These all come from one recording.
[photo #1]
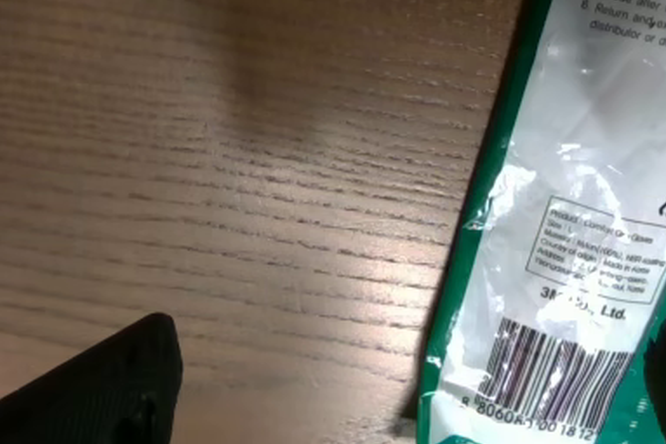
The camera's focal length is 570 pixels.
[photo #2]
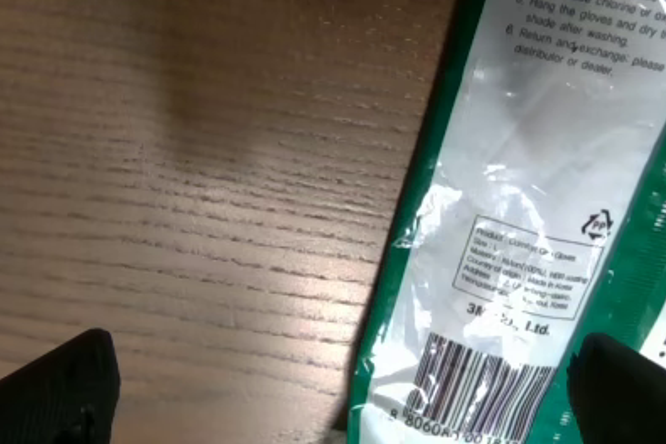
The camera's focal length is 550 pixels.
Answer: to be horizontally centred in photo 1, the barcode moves left.
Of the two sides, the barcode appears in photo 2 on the right.
